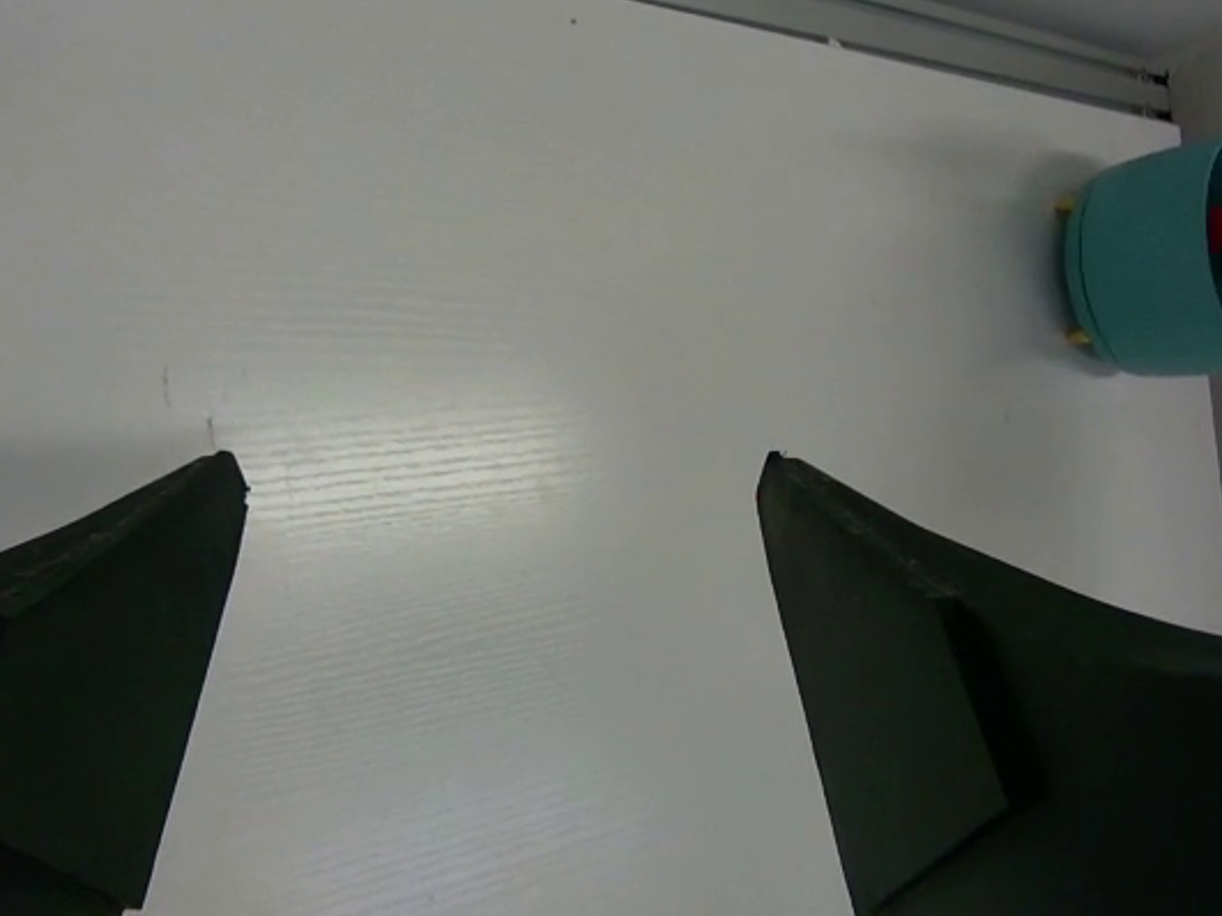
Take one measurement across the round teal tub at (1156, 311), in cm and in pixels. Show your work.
True size ≈ 13.8 cm
Edge pixels: (1164, 150), (1164, 373)
Apparent size = 373 - 150 = 223 px
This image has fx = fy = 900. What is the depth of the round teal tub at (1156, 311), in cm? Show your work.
Depth = focal length * true size / apparent size = 900 * 13.8 / 223 = 55.7 cm
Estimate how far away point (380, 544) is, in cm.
34.1
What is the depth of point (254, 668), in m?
0.313
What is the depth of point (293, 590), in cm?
32.3
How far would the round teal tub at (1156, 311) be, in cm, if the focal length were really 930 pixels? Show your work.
Depth = focal length * true size / apparent size = 930 * 13.8 / 223 = 57.6 cm
